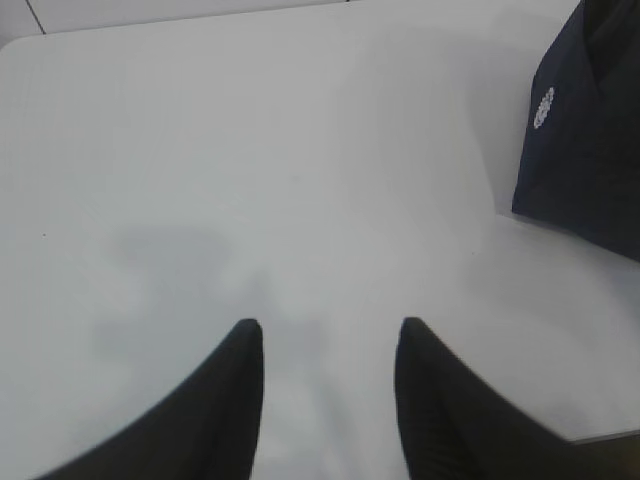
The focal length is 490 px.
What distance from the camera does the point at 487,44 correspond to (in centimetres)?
57.9

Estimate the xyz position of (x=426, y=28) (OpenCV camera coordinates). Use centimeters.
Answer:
(12.9, -23.7, 60.3)

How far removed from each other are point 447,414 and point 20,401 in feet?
1.21

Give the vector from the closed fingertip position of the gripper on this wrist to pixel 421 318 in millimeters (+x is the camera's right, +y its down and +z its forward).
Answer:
(75, 41, 255)

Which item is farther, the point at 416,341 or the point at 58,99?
the point at 58,99

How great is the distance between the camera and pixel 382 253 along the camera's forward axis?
16.19 inches

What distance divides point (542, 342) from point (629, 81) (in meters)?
0.18

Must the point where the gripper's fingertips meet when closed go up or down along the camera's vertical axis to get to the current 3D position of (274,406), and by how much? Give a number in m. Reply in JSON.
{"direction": "down", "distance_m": 0.094}

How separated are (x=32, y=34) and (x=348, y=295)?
1.772 feet

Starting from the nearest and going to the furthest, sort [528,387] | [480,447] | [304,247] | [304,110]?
[480,447] < [528,387] < [304,247] < [304,110]

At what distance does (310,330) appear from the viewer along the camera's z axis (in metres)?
0.37

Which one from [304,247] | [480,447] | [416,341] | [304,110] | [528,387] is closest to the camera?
[480,447]

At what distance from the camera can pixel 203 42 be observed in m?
0.60

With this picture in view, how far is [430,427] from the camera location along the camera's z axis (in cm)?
8.8

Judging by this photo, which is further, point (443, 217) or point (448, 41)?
point (448, 41)

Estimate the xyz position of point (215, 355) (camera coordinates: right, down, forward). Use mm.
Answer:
(-21, 26, 98)

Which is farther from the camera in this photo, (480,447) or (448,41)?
(448,41)

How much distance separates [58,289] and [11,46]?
0.38 metres

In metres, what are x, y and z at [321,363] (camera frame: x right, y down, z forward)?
(0.001, 0.101, 0.357)

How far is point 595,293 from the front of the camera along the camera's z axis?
383mm

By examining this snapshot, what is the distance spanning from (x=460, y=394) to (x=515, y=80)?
525mm

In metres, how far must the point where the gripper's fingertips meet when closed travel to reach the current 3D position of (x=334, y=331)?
0.26

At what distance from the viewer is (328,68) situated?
0.56m

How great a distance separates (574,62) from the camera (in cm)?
37.2

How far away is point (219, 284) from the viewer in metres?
0.40

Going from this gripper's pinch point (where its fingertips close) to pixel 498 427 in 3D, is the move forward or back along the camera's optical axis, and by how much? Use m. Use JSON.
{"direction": "back", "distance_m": 0.047}

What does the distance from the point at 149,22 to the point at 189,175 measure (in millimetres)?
283
